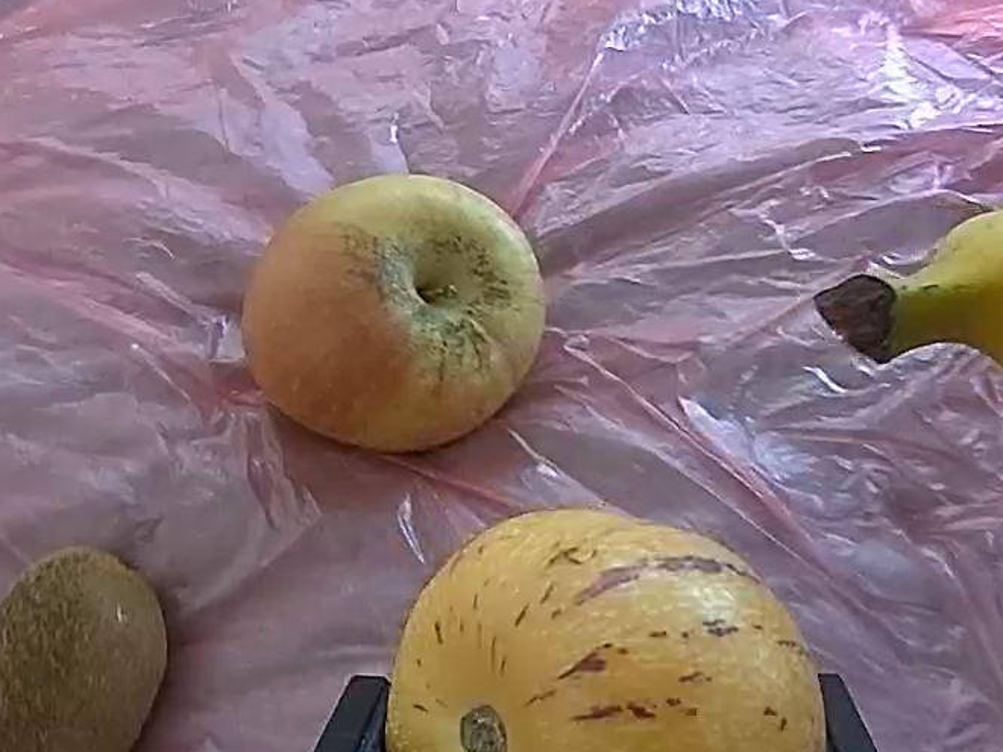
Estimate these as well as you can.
Find the real distance, not the image one, between the pale yellow round fruit seen at (392, 302) and the fuzzy brown kiwi seen at (53, 692). (Unit: centimetres) Reply in plain English.
Answer: Roughly 11.2 centimeters.
I'm curious how wide the pale yellow round fruit seen at (392, 302) is. (Unit: centimetres) Reply in plain English.
Answer: 7.2 centimeters
Given the fuzzy brown kiwi seen at (53, 692) and the pale yellow round fruit seen at (392, 302), return the one closer to the camera. Reply in plain English.
Answer: I'd say the fuzzy brown kiwi.
